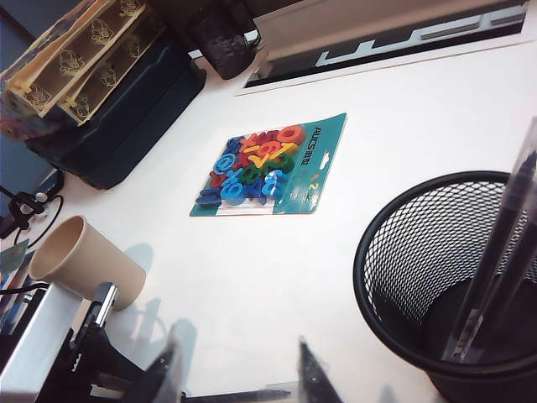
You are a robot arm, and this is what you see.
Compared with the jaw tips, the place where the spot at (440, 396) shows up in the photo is lower.
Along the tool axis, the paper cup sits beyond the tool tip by 0.208 metres.
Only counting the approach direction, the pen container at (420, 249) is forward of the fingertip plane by 0.101 metres.
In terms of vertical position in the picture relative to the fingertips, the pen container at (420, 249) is further up.
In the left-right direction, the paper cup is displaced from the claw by 0.178 metres left.
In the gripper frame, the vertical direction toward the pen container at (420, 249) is down.
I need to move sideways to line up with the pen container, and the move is 0.086 metres right.
